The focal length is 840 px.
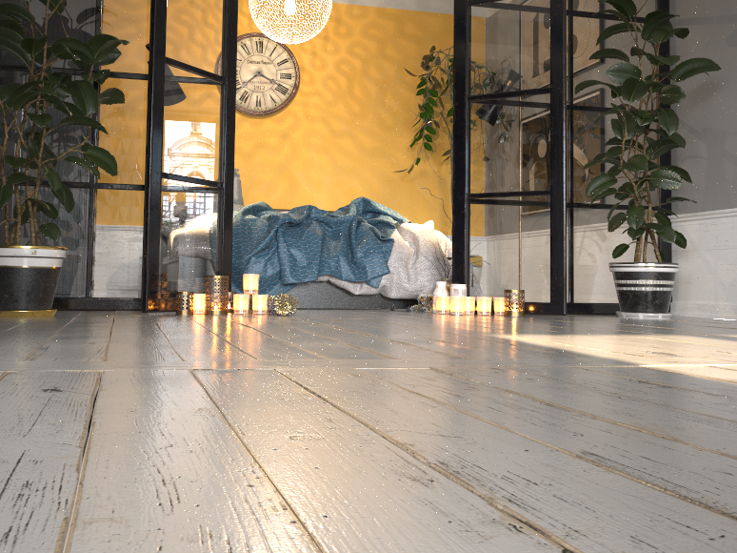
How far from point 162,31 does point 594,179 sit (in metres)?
2.35

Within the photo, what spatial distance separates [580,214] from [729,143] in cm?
88

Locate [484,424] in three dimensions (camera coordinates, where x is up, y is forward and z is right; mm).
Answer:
(-177, 1033, 138)

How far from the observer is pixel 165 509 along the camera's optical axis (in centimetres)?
62

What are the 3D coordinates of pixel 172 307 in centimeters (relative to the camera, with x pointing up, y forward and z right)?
(-15, 401, -94)

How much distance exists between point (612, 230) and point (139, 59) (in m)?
2.70

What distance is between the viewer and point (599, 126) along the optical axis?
199 inches

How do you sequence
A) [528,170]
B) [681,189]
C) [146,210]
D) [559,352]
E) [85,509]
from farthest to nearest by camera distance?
[681,189] → [528,170] → [146,210] → [559,352] → [85,509]

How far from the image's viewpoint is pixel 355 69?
7.38 m

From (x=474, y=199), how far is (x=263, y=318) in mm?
1603

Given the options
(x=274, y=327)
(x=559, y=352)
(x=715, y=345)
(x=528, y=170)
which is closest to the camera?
(x=559, y=352)

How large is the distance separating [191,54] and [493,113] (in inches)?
66.6

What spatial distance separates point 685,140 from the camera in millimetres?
4559

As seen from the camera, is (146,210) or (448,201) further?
(448,201)

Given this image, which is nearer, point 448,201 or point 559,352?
point 559,352

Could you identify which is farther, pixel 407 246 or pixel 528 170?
pixel 407 246

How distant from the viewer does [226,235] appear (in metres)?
4.37

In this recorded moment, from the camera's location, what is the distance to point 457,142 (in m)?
4.78

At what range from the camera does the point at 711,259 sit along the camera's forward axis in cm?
482

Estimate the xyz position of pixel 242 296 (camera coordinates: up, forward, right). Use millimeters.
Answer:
(-94, 4051, -609)

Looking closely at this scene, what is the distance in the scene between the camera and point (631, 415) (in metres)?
1.14

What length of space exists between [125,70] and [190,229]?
930mm

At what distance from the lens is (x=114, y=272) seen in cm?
426
